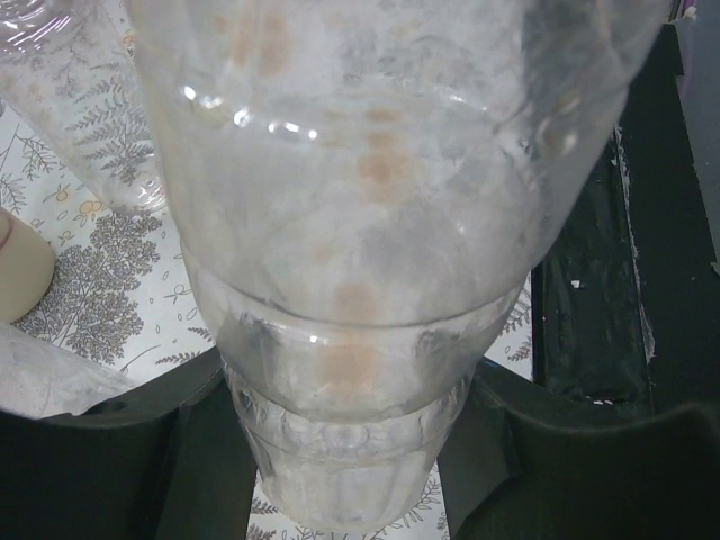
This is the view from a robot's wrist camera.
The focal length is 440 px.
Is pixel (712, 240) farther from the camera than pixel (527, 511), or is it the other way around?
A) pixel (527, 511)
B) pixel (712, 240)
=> B
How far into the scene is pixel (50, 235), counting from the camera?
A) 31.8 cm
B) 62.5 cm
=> A
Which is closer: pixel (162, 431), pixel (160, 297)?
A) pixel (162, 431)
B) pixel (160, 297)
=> A
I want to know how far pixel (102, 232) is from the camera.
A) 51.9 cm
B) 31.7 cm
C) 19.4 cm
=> B
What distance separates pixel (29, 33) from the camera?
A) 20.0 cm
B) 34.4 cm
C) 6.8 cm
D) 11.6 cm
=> A
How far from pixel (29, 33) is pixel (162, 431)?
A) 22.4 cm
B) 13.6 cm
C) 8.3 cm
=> A
